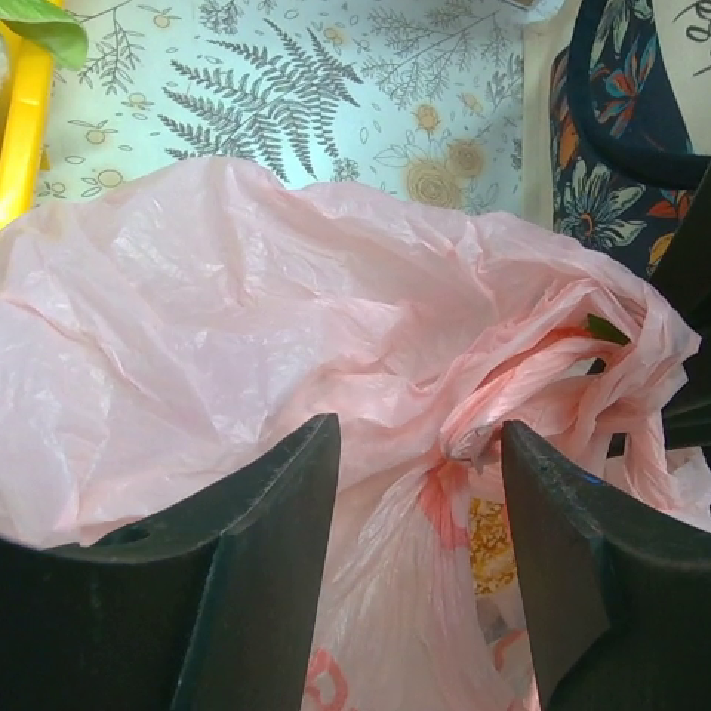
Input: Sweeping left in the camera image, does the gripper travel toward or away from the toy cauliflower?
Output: Toward.
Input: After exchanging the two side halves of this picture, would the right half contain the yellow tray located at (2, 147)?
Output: Yes.
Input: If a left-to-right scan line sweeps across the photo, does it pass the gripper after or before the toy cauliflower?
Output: After.
